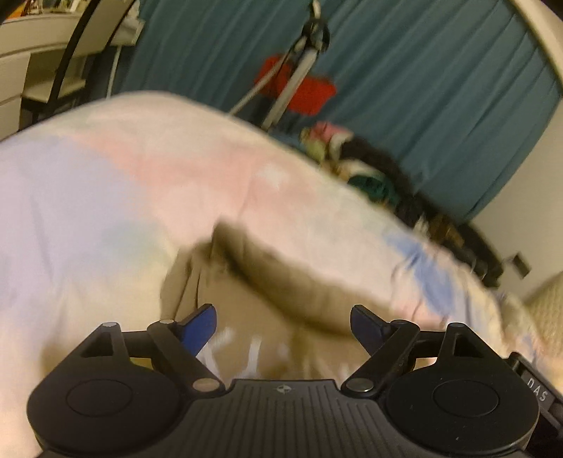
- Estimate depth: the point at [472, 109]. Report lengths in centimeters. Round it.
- 128 centimeters
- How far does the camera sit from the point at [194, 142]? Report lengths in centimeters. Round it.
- 38 centimeters
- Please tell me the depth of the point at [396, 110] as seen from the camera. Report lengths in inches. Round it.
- 54 inches
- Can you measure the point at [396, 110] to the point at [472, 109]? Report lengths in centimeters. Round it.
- 62 centimeters
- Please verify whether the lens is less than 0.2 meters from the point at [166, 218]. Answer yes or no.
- No
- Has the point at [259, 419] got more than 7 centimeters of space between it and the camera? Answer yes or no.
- No
